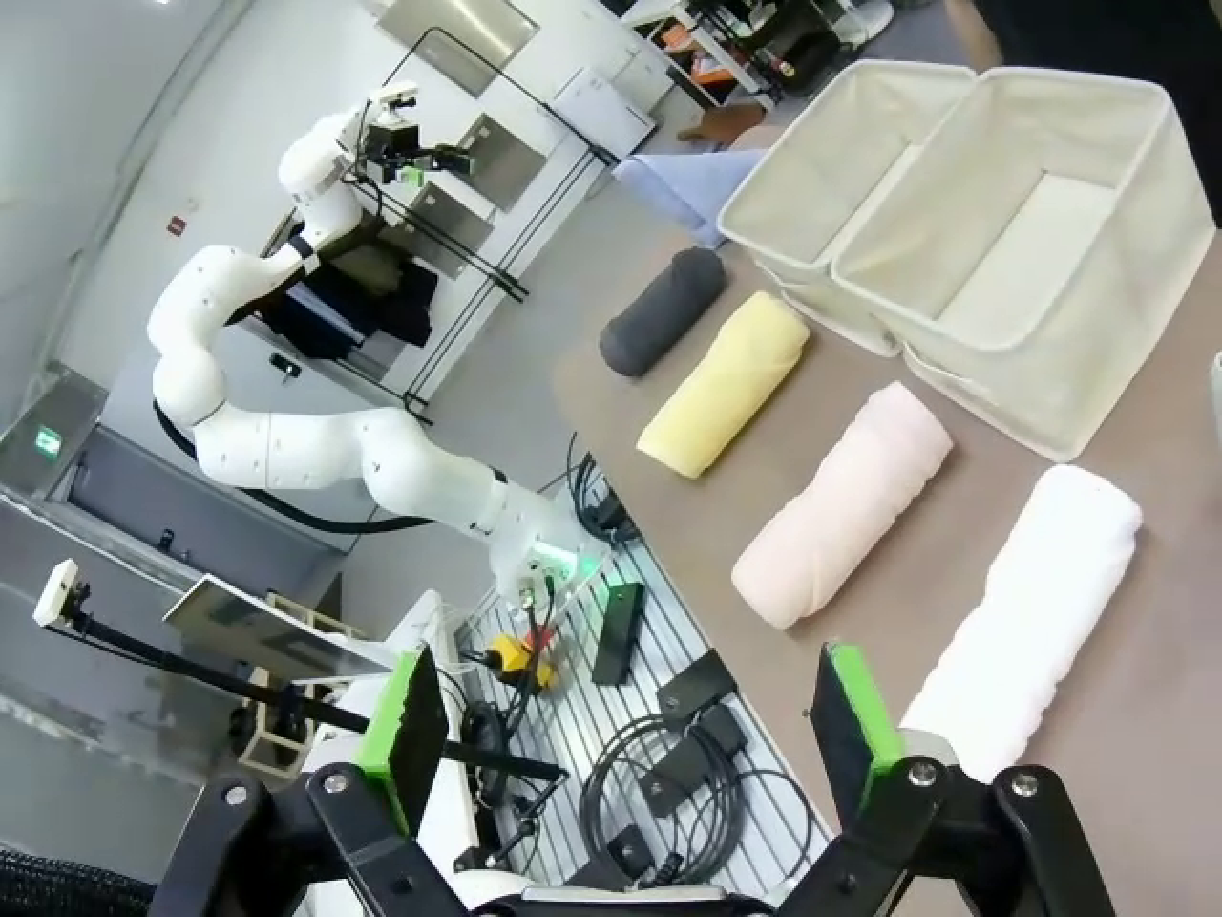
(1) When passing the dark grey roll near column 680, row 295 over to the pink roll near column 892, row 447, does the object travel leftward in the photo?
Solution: no
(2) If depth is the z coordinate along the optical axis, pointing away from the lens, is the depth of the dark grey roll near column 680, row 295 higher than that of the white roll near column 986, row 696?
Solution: yes
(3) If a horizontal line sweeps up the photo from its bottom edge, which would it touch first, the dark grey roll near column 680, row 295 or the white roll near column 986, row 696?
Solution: the white roll
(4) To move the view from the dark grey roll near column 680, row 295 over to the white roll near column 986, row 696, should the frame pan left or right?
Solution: right
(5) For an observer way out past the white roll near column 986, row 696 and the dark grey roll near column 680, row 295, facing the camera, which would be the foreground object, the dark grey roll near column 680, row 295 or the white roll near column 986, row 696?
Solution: the dark grey roll
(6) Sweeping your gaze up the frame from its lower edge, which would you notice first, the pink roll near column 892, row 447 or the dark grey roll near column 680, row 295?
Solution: the pink roll
